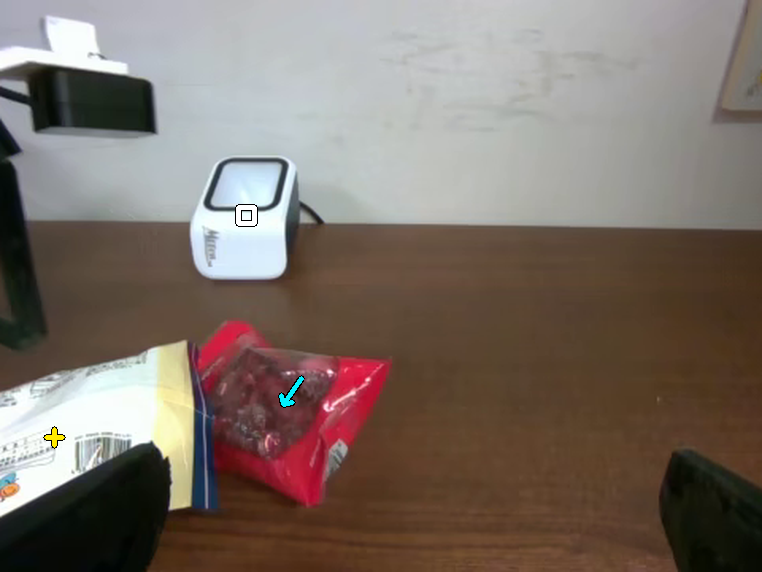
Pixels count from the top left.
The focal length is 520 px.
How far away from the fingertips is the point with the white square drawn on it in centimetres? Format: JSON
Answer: {"answer_cm": 42.9}
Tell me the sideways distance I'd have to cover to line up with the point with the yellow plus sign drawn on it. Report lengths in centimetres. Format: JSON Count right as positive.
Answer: {"right_cm": -17.0}
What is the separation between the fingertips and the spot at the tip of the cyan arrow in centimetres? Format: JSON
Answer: {"answer_cm": 21.7}
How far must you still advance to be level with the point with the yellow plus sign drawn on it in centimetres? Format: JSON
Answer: {"answer_cm": 11.6}
